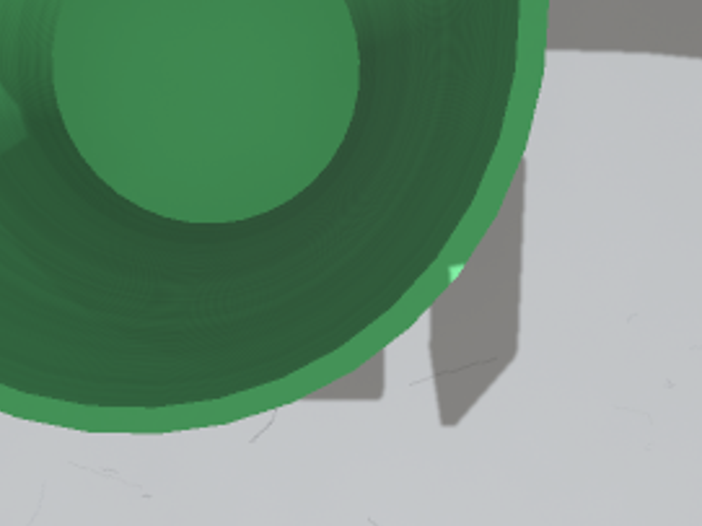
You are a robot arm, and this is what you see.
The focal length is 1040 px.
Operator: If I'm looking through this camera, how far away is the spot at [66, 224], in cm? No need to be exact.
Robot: 16 centimetres
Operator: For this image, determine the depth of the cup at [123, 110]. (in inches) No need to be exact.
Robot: 7 inches
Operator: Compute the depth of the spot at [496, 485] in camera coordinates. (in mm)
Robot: 205 millimetres
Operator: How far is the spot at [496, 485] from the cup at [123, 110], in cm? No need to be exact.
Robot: 10 centimetres
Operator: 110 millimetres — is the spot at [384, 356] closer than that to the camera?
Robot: nope
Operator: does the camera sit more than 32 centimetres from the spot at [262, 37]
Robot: nope
